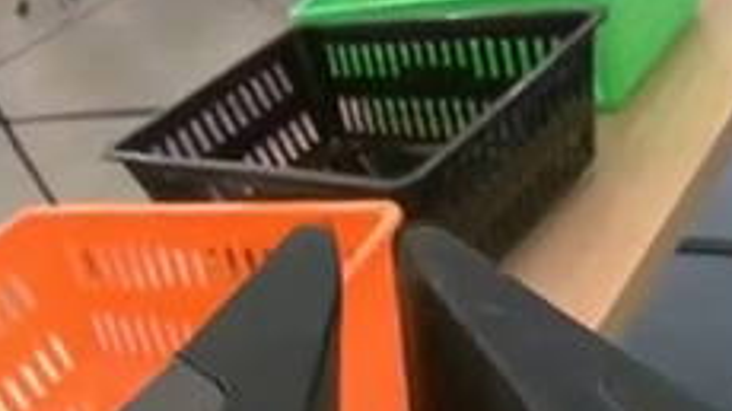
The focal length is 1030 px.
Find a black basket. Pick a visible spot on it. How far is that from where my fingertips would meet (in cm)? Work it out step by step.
Where the fingertips would meet: at (371, 273), depth ≈ 11.0 cm
Black basket: at (428, 116), depth ≈ 40.8 cm
Forward = object depth - fingertip depth = 40.8 - 11.0 = 29.8 cm
Right of the fingertips ≈ 5.0 cm
Down from the fingertips ≈ -1.0 cm
Distance = √(forward² + right² + down²) = √(29.8² + 5.0² + (-1.0)²) = 30.2 cm
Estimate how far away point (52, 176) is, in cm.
342.0
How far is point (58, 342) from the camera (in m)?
0.343
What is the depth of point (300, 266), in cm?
9.2
